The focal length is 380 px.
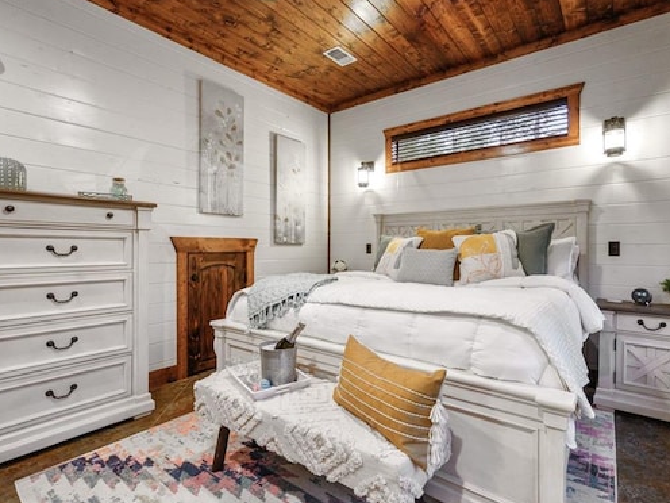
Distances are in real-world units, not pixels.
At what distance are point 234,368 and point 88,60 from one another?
2413 millimetres

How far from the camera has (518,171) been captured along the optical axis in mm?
3306

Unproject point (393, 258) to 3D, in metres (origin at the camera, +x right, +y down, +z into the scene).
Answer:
(0.50, 0.06, 3.11)

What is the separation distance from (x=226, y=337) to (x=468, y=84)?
316 cm

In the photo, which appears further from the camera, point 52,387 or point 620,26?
point 620,26

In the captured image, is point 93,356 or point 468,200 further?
point 468,200

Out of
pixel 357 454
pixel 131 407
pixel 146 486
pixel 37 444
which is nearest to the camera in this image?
pixel 357 454

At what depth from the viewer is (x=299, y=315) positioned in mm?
2171

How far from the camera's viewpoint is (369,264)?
4323mm

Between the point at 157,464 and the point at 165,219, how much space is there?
1.86 m

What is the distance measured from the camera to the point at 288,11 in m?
2.86

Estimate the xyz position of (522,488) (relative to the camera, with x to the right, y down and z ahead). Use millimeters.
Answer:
(677, 855, 1318)

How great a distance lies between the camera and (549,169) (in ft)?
10.3

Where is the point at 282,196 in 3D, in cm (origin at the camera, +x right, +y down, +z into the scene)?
(-55, -59, 411)

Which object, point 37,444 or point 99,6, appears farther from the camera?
point 99,6

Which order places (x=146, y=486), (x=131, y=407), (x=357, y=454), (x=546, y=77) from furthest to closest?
(x=546, y=77)
(x=131, y=407)
(x=146, y=486)
(x=357, y=454)

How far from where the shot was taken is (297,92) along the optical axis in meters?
4.28

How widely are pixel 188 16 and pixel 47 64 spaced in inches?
40.6

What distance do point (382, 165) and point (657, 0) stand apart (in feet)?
8.35

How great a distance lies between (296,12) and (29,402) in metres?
3.04

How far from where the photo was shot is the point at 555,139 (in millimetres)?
3098

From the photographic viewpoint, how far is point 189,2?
2797 mm

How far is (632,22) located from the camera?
276 centimetres
